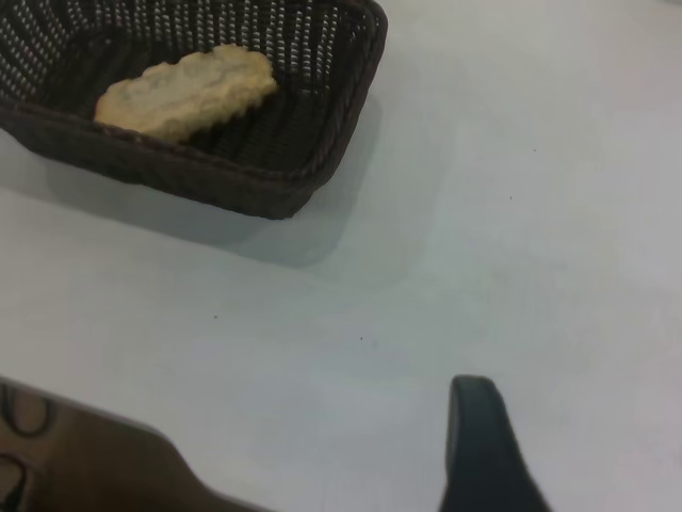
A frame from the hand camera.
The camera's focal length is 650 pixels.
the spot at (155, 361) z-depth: 0.453 m
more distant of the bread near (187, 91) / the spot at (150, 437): the bread near (187, 91)
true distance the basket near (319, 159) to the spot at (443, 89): 0.222 m
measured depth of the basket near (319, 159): 0.423 m
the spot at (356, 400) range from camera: 0.442 m
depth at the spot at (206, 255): 0.497 m
